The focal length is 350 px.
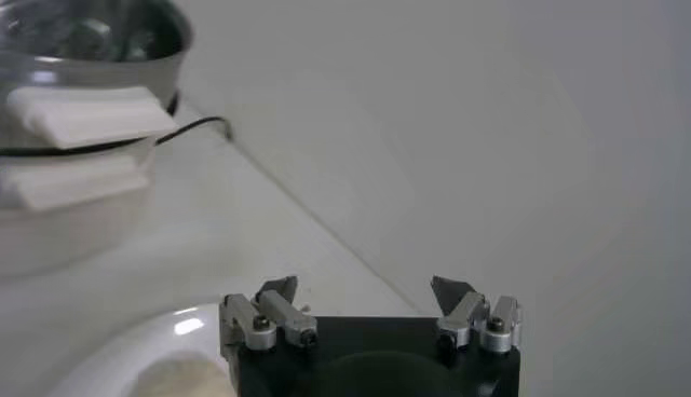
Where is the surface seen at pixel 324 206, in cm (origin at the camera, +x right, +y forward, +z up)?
(-3.9, 55.2, -1.0)

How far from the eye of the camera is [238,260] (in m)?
0.418

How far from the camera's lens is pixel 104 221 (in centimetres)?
34.0

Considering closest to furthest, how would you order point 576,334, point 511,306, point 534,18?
point 511,306
point 534,18
point 576,334

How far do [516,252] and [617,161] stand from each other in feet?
0.475

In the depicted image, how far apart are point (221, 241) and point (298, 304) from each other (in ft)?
0.392

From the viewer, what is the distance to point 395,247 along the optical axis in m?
0.526

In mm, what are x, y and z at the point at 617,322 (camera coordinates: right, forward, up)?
(293, 383, -134)

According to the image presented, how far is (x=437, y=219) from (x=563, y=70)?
22.2 cm

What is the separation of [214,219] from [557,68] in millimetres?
421

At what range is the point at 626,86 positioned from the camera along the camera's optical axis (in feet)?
1.087

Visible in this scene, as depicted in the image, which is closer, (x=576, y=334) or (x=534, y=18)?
(x=534, y=18)

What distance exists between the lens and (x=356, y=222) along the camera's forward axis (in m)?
0.538

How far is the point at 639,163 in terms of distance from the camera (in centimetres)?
33.9

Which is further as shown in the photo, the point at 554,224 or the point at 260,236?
the point at 260,236

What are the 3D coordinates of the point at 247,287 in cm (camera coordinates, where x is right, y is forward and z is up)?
(-11.6, 40.2, -10.0)

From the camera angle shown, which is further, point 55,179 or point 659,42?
point 659,42

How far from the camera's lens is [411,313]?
0.514 meters

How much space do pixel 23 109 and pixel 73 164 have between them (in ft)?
0.183

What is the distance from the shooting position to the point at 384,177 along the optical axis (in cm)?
50.0

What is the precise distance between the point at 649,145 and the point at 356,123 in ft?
1.054

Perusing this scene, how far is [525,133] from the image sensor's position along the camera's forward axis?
1.281 ft

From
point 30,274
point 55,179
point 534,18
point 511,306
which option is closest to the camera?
point 511,306
